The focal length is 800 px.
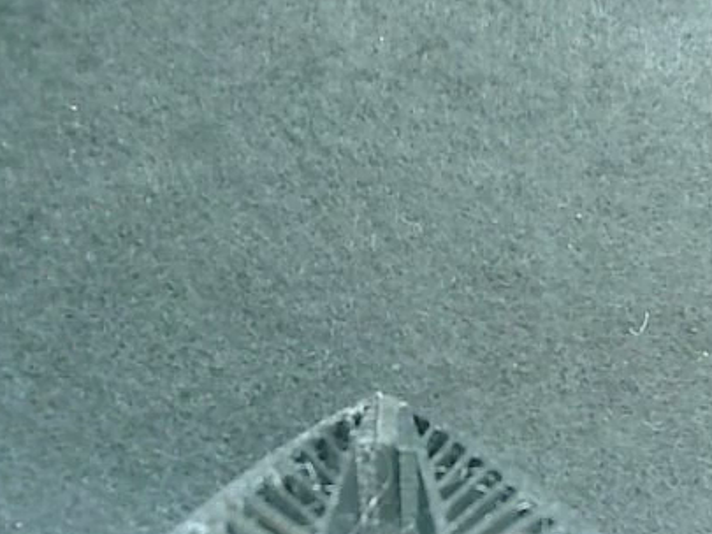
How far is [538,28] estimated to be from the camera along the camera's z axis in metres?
0.147

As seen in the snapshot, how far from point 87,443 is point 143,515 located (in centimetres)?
1.6

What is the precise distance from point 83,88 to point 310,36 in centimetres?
4.2

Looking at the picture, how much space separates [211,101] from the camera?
149mm

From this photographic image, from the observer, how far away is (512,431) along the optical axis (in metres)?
0.135

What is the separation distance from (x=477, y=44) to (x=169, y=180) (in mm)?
61

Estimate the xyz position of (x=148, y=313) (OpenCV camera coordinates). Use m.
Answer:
(-0.036, 0.008, 0.143)

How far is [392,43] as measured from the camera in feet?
0.487

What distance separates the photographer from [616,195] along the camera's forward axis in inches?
5.54

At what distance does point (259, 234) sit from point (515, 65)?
0.184 feet

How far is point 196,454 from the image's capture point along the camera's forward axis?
5.43 inches

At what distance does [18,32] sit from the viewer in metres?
0.153

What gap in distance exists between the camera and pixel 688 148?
0.464ft

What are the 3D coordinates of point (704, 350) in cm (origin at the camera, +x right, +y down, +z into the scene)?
(6.1, 1.5, 13.5)

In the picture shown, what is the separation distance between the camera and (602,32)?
0.480ft

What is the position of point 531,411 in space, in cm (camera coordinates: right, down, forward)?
(3.0, 2.5, 13.5)

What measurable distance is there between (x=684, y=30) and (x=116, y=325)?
115 mm

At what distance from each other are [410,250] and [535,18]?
1.94 inches
